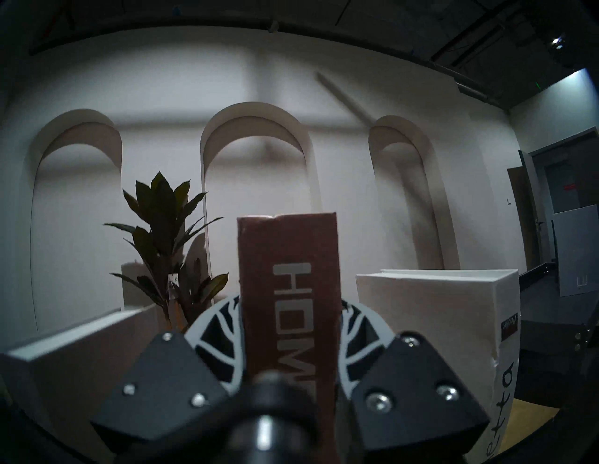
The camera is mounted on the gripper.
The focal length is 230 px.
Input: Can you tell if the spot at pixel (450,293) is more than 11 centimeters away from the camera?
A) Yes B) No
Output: A
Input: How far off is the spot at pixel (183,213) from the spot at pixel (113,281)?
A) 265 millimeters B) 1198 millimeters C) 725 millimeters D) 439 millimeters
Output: C
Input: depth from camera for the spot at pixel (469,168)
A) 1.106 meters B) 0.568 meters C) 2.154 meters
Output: C
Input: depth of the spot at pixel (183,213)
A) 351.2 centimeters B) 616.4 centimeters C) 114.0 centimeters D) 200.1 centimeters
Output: C
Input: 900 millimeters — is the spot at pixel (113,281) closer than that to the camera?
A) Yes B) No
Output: B
